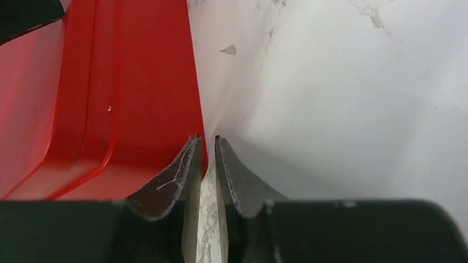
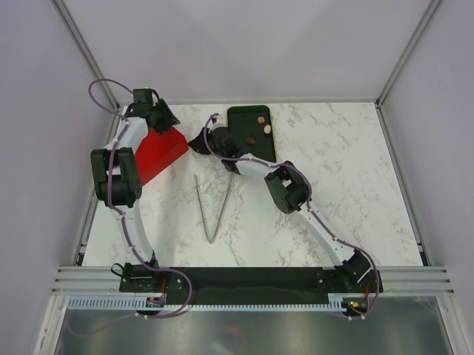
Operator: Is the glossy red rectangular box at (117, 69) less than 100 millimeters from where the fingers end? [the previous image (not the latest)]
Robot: Yes.
